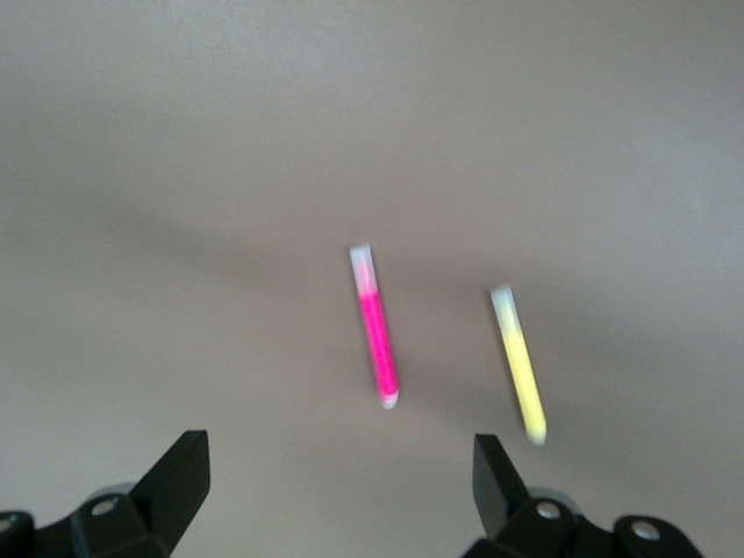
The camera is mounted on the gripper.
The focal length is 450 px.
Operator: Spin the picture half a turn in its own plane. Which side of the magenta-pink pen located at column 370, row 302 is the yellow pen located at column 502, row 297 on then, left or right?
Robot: left
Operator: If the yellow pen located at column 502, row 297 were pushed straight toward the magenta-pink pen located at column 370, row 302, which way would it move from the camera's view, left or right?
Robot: left
